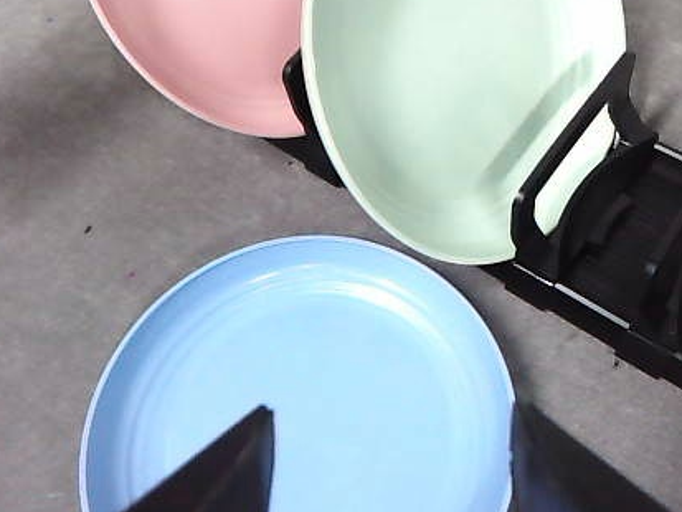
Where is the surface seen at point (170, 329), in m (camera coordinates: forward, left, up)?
(0.381, 0.085, -0.037)

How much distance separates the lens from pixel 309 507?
13.67 inches

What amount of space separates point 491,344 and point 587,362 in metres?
0.055

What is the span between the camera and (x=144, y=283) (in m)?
0.423

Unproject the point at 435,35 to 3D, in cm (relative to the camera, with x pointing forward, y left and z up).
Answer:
(36.2, -4.6, 10.8)

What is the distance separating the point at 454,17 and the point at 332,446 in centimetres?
21.9

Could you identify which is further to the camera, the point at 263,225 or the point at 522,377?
the point at 263,225

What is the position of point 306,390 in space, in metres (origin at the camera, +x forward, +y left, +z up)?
(0.373, 0.017, -0.067)

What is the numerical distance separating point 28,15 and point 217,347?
0.305 m

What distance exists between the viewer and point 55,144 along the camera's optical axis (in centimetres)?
47.9

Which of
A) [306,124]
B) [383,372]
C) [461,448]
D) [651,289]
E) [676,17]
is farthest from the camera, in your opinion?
[676,17]

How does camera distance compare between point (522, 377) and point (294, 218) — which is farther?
point (294, 218)

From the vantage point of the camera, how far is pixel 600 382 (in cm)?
35.8

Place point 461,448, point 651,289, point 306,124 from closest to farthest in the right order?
point 651,289 → point 461,448 → point 306,124

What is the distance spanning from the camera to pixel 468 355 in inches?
14.13

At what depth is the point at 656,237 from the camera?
0.381 meters

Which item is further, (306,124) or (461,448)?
(306,124)

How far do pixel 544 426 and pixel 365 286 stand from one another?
0.920 ft

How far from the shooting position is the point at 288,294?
0.394 meters

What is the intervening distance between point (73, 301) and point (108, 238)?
41 mm

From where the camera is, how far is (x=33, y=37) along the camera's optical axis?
1.728 feet

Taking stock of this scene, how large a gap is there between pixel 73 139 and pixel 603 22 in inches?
12.74

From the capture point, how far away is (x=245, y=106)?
0.412 meters
